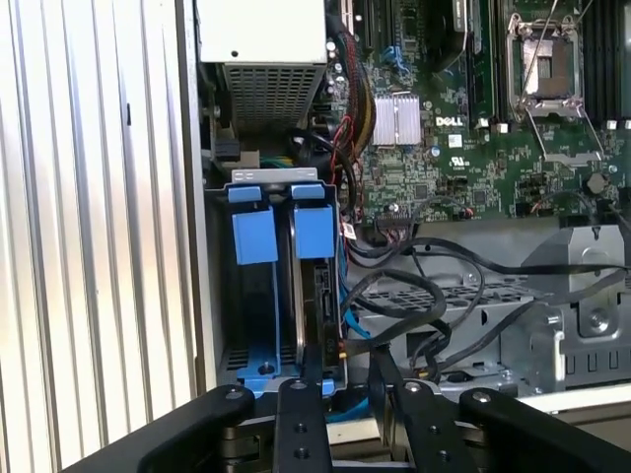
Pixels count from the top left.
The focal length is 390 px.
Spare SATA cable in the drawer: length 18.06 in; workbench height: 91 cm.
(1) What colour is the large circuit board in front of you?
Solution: Green
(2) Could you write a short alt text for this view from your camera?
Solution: A robot gripper reaches into an open Dell computer with blue drive caddies, dark cables and an exposed motherboard.
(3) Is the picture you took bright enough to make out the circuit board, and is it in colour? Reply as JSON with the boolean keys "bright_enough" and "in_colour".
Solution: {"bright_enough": true, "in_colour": true}
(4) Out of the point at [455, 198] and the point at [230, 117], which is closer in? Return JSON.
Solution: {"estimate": "point at [230, 117]"}
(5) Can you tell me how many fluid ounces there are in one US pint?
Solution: 16 US fluid ounces
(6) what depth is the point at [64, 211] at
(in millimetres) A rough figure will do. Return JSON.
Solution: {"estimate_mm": 321}
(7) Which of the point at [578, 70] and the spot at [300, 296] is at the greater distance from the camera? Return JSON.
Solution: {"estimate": "point at [578, 70]"}
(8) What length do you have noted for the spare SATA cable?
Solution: 18.06 in
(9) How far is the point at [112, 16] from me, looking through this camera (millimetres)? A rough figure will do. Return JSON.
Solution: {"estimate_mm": 329}
